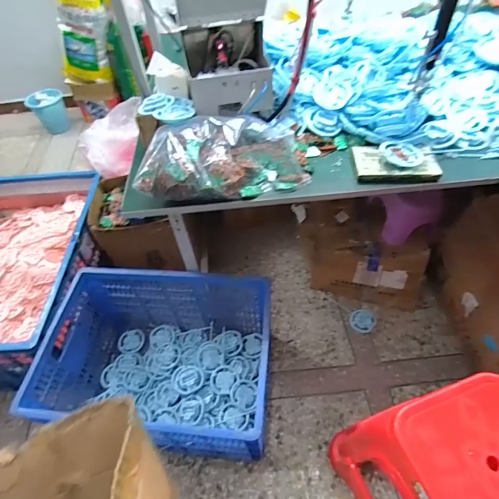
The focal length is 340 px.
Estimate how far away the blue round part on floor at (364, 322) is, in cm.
147.2
